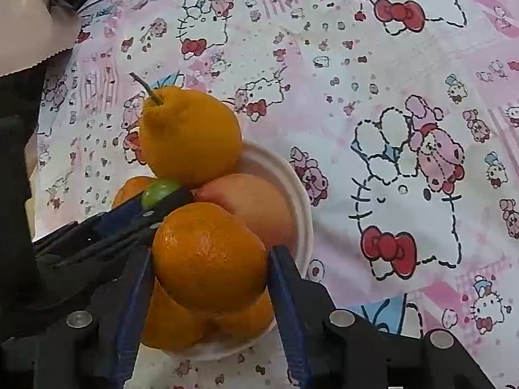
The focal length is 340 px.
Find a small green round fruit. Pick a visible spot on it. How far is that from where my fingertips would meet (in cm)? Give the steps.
Where the fingertips would meet: pixel (212, 261), depth ≈ 12.9 cm
Small green round fruit: pixel (160, 190), depth ≈ 25.4 cm
Forward = object depth − fingertip depth = 25.4 − 12.9 = 12.5 cm
Right of the fingertips ≈ -3.8 cm
Down from the fingertips ≈ -1.9 cm
Total distance = √(forward² + right² + down²) = √(12.5² + (-3.8)² + (-1.9)²) = 13.2 cm
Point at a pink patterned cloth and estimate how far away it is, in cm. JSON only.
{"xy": [429, 6], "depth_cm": 24.5}
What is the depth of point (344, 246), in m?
0.24
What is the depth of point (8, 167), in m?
0.13
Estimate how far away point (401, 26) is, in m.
0.26
